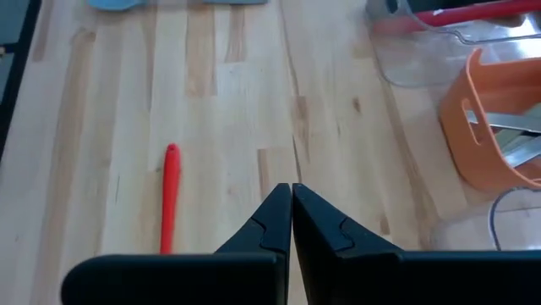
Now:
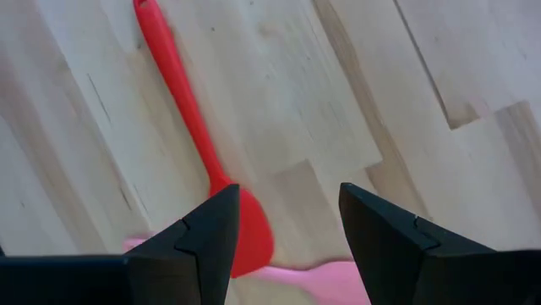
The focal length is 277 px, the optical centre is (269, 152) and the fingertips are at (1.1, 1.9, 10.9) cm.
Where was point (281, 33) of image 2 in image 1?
[238, 196]
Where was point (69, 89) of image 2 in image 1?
[101, 178]
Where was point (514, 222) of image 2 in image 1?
out of view
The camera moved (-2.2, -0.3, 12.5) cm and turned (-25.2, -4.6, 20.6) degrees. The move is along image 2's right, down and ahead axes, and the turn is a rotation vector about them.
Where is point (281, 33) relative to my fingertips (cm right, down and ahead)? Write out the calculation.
In image 1: (238, 196)
Lens distortion: small
Without the rotation = (238, 196) rotated by (25.2, 4.6, -20.6) degrees = (255, 79)
Shift in y = 79 - 33 = 46 px
Pixels from centre = 79 - 152 = -73 px
Depth = (focal length * move down - pixels from centre * move ahead) / shift = (277 * (-0.3) - (-73) * 12.5) / 46 = (-83.1 - (-912.5)) / 46 = 829.4 / 46 = 18.0 cm
Right of the camera = (x - centre x) * depth / focal length = (281 - 269) * 18.0 / 277 = 0.8 cm
Down from the camera = (y - centre y) * depth / focal length = (33 - 152) * 18.0 / 277 = -7.7 cm
Offset = (right, down, depth) - fingertips = (0.8, -7.7, 18.0) - (1.1, 1.9, 10.9) = (-0.3, -9.6, 7.1) cm
Between the fingers? no
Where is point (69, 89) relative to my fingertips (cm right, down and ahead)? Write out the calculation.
In image 1: (101, 178)
Lens distortion: small
Without the rotation = (101, 178) rotated by (25.2, 4.6, -20.6) degrees = (126, 110)
Shift in x = 126 - 69 = 57 px
Pixels from centre = 126 - 269 = -143 px
Depth = (focal length * move right - pixels from centre * move ahead) / shift = (277 * (-2.2) - (-143) * 12.5) / 57 = (-609.4 - (-1787.5)) / 57 = 1178.1 / 57 = 20.7 cm
Right of the camera ≈ -15.1 cm
Down from the camera ≈ -4.8 cm
Offset = (right, down, depth) - fingertips = (-15.1, -4.8, 20.7) - (1.1, 1.9, 10.9) = (-16.2, -6.7, 9.8) cm
Between the fingers? no
